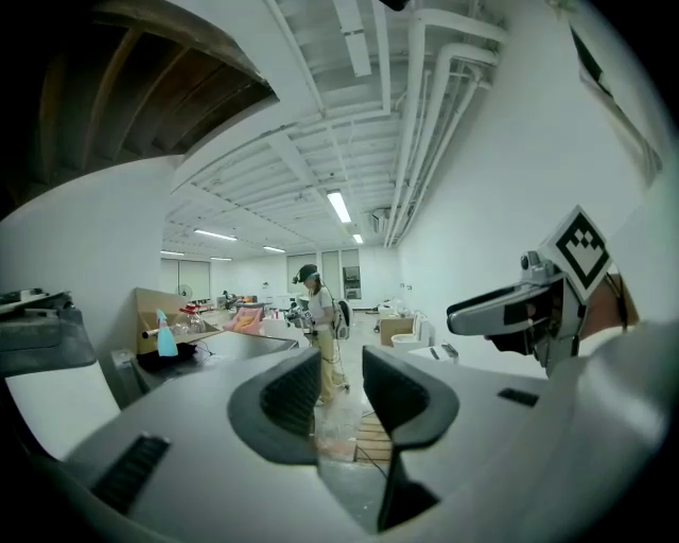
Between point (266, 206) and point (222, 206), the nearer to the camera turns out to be point (222, 206).
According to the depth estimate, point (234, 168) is 1.63 meters from the camera.
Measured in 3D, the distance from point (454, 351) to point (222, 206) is 4.02 meters.
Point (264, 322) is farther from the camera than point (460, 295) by 1.86 meters.
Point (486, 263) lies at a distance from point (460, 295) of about 0.53 meters.
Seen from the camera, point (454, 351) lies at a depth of 1.42 meters.
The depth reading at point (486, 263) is 0.97 meters.
